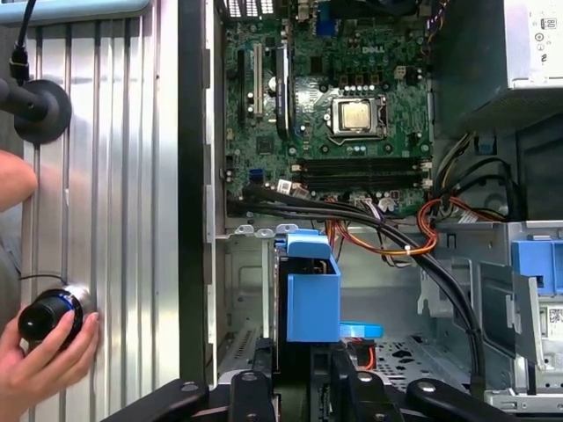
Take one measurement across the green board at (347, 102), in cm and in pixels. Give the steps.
True span ≈ 24.1 cm
Edges: (226, 110), (427, 97)
Span in the image = √((427 − 226)² + (110 − 97)²) = 201 px
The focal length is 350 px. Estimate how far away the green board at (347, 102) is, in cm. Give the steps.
Distance = focal length × true span ÷ span in the image = 350 × 24.1 ÷ 201 = 42.0 cm
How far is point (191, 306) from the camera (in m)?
0.256
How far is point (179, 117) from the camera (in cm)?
26.3
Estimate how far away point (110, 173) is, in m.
0.442
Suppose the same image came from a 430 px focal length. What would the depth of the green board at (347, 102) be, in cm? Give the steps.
Distance = focal length × true span ÷ span in the image = 430 × 24.1 ÷ 201 = 51.6 cm
